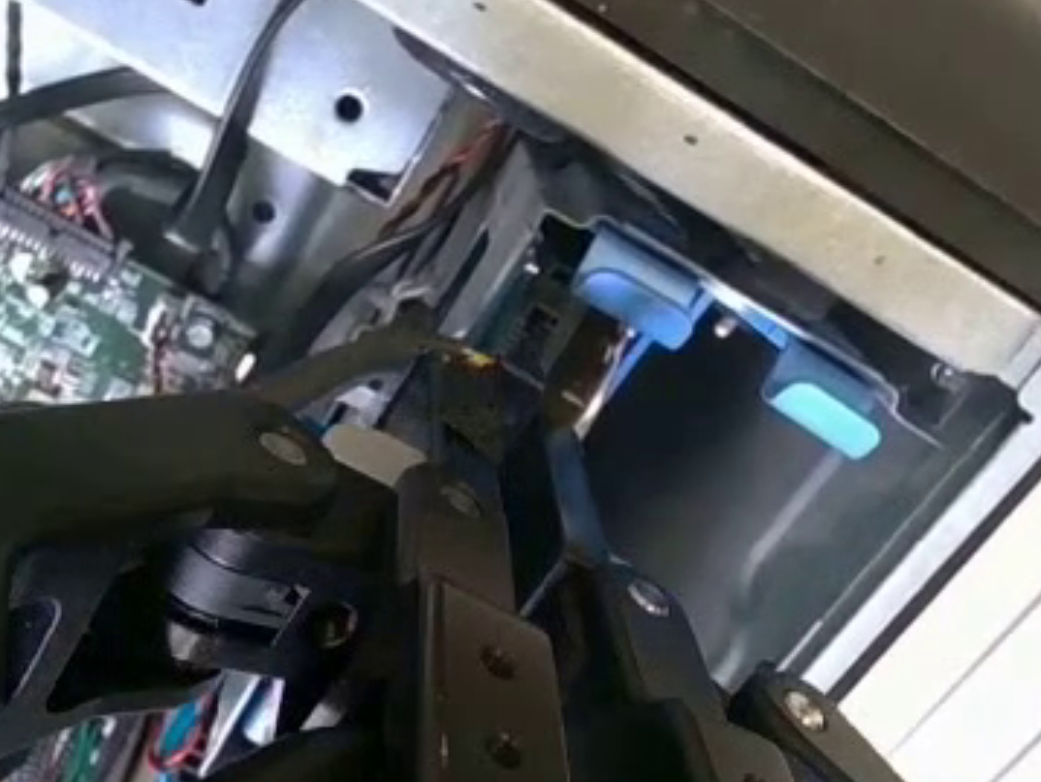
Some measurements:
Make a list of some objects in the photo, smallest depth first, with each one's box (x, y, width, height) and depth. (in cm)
blue plastic latch: [576, 230, 122, 122], 14.8 cm
blue plastic latch: [762, 343, 119, 116], 15.4 cm
black cable: [90, 151, 102, 61], 27.5 cm

